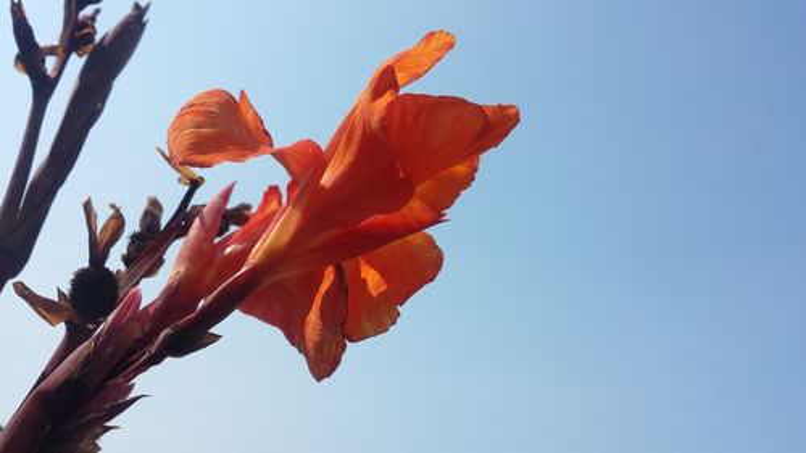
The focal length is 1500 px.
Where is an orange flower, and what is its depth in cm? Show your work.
Location: (361, 205)
Opposite edges: (278, 324), (452, 37)
Span in the image = sqrt((452 - 278)^2 + (324 - 37)^2) = 336 px
True span ≈ 12.4 cm
Depth = focal length * true span / span in the image = 1500 * 12.4 / 336 = 55.4 cm
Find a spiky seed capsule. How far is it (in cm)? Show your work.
Location: (94, 294)
Opposite edges: (92, 268), (94, 323)
Span in the image = sqrt((94 - 92)^2 + (323 - 268)^2) = 55 px
True span ≈ 1.9 cm
Depth = focal length * true span / span in the image = 1500 * 1.9 / 55 = 51.8 cm
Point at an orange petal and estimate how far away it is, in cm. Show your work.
Location: (442, 131)
Opposite edges: (387, 137), (516, 121)
Span in the image = sqrt((516 - 387)^2 + (137 - 121)^2) = 130 px
True span ≈ 4.6 cm
Depth = focal length * true span / span in the image = 1500 * 4.6 / 130 = 53.1 cm
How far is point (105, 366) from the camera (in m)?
0.49
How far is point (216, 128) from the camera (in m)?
0.57
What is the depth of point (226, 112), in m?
0.58
